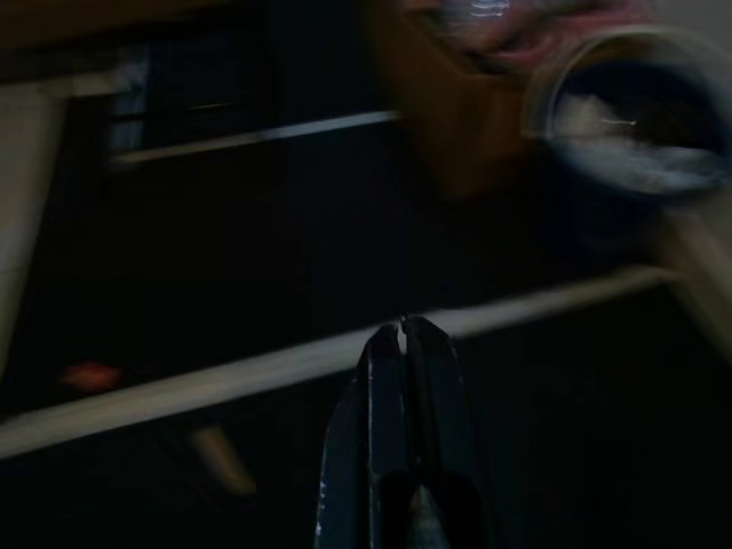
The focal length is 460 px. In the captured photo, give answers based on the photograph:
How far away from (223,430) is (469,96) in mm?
731

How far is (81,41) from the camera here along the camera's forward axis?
790 millimetres

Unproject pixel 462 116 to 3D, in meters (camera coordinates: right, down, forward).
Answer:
(0.179, -0.283, 0.873)

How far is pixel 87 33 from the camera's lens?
2.550 ft

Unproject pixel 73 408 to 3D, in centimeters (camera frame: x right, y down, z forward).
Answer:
(-53.3, 25.8, 84.5)

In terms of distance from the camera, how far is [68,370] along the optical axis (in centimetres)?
88.8

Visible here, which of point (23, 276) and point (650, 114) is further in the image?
point (23, 276)

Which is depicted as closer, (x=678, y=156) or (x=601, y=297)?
(x=678, y=156)

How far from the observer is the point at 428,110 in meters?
0.98

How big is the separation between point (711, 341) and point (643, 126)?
41.9 centimetres

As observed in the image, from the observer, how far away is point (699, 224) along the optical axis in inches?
34.93

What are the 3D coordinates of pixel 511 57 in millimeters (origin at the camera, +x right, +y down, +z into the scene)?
(262, -379, 842)

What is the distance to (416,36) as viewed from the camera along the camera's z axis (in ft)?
2.99

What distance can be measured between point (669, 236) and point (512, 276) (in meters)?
0.32

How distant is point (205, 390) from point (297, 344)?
0.19 metres

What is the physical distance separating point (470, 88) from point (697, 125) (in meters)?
0.38

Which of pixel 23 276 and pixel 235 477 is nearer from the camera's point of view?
pixel 235 477

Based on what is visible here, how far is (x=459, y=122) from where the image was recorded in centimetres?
88.6

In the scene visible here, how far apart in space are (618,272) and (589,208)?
0.20m

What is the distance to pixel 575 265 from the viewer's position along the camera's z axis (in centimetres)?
95.8

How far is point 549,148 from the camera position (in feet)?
2.60
